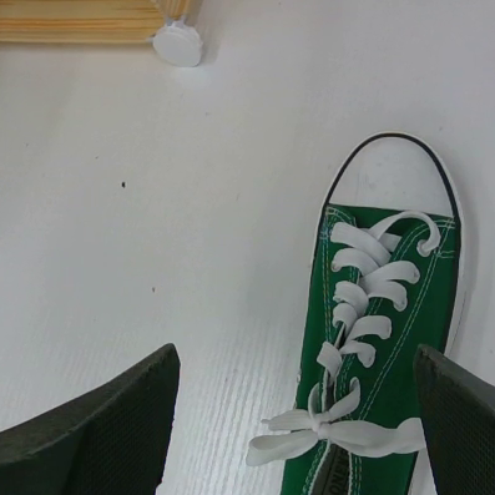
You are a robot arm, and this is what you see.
Prompt: Measuring each object's horizontal distance from the right edge of the image, which is farther, the green sneaker or the white round corner connector?
Response: the white round corner connector

Prompt: If the camera may only move in a straight line, which of the green sneaker or the white round corner connector is the shorter trip to bump?
Response: the green sneaker

Prompt: Would pulling the green sneaker toward the white round corner connector mean dragging it to the right in the image?
Response: no

Prompt: If the camera moved only as far as the white round corner connector is away, would it still fall short of the green sneaker?
Response: no

Prompt: If the photo were a map with north at the top, would the white round corner connector be north of the green sneaker?
Response: yes

